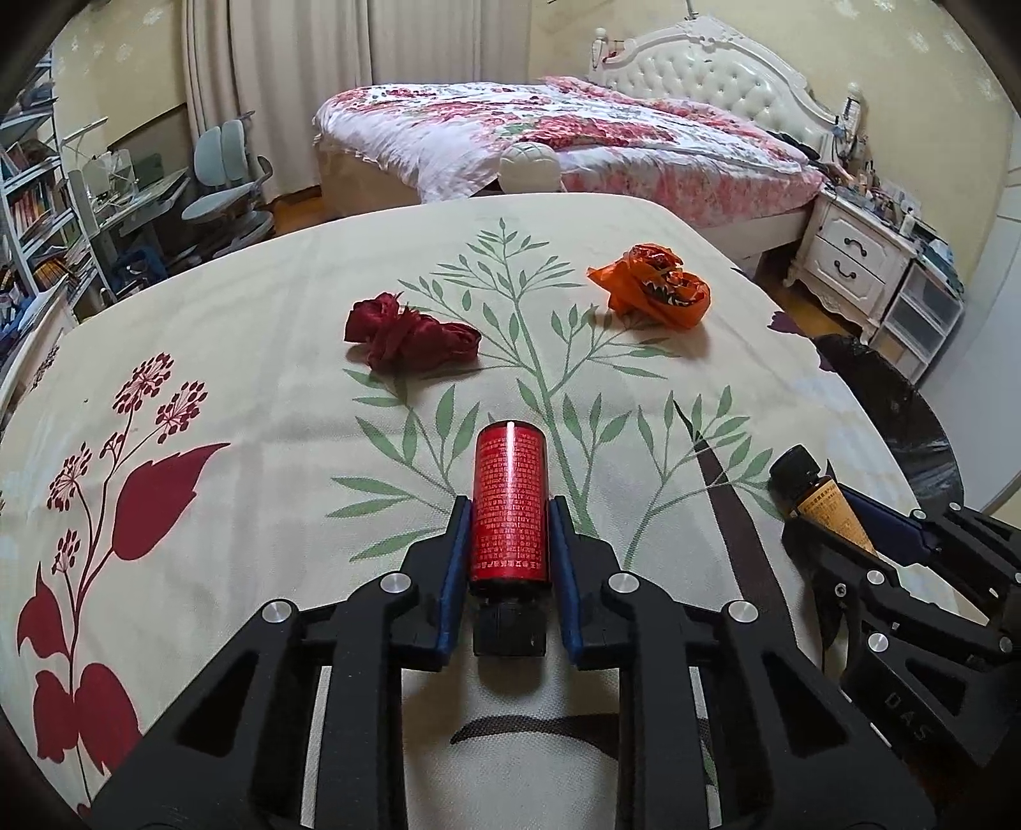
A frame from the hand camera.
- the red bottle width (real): 2 cm
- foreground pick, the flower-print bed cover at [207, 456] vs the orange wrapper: the flower-print bed cover
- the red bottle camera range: 9 cm
